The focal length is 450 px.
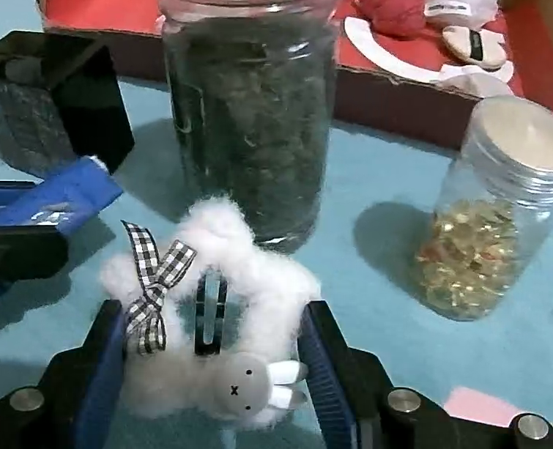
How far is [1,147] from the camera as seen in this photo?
0.672 feet

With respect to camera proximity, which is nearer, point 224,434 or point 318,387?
point 318,387

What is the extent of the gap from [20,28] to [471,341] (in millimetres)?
423

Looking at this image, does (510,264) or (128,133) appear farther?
(128,133)

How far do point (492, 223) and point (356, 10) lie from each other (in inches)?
10.52

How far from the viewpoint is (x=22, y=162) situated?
207 mm

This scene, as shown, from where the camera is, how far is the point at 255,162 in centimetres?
14.5

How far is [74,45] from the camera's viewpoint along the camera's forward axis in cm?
17.4

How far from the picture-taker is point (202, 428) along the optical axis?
0.452 feet

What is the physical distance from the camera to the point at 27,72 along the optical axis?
0.533 feet

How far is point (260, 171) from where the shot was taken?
14.8 cm

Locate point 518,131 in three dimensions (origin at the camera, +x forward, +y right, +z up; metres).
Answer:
(0.122, 0.075, 0.027)

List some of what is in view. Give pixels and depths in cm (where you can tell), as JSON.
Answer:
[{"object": "fluffy white sheep toy", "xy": [215, 308], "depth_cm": 11.2}, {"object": "tall glass jar", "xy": [249, 74]}]

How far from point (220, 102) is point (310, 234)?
8.1 cm

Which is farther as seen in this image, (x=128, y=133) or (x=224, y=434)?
(x=128, y=133)

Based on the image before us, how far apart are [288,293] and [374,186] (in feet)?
0.373

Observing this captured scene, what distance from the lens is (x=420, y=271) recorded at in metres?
0.175

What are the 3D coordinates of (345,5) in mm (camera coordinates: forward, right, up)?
(345, 62, 181)
